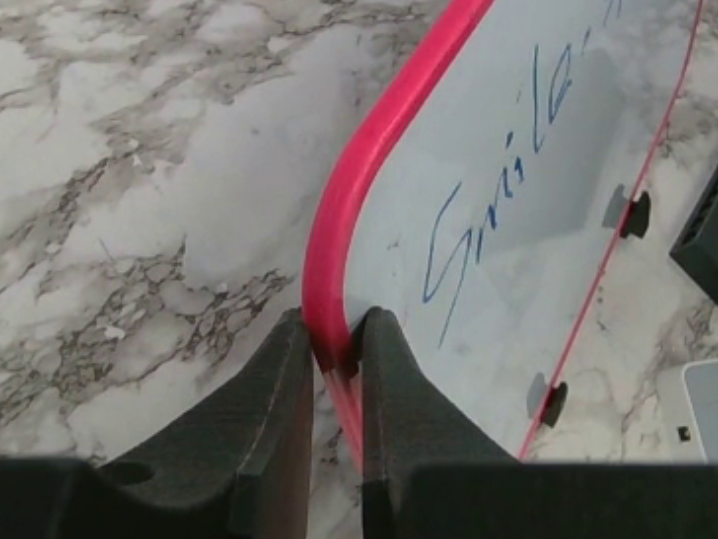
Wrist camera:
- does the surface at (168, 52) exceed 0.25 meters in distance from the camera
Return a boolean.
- True
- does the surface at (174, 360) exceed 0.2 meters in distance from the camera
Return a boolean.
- True
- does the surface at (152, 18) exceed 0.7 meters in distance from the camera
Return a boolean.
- False
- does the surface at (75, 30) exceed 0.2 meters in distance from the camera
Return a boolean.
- True
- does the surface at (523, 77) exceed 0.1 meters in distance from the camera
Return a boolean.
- True
